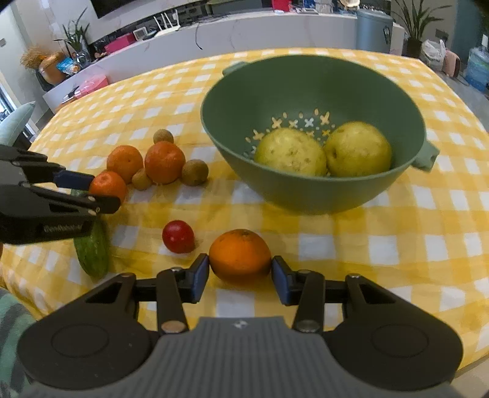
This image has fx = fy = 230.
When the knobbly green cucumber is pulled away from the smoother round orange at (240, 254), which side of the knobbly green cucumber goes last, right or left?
right

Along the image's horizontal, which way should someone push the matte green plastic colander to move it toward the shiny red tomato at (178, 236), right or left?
left

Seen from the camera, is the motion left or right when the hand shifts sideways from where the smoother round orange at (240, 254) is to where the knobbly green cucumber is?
left

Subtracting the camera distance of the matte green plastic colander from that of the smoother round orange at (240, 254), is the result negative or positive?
negative

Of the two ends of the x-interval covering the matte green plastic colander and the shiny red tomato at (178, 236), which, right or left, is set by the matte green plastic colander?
right

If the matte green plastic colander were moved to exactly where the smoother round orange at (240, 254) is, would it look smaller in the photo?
no

